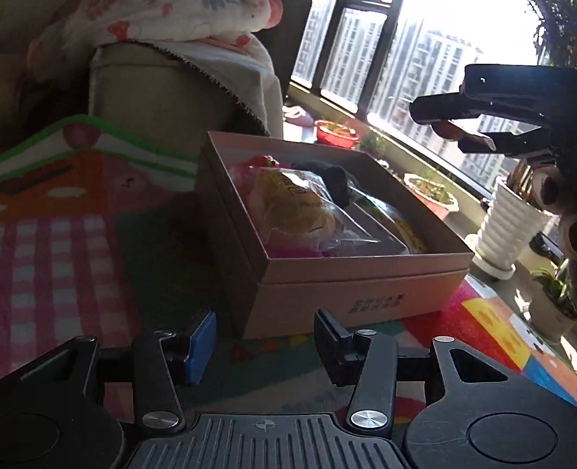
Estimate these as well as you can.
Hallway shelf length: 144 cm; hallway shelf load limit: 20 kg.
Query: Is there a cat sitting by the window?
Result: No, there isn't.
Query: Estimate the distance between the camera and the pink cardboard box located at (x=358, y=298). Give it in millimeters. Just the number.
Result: 241
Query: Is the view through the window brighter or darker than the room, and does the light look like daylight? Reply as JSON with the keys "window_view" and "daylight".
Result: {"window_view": "brighter", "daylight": true}
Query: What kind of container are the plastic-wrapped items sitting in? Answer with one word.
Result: Box
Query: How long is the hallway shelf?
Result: 144 cm
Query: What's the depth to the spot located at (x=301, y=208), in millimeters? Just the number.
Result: 231
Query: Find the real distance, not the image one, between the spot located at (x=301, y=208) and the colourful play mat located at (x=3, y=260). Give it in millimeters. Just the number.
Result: 230
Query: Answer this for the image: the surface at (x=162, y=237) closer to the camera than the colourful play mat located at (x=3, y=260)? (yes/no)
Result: No
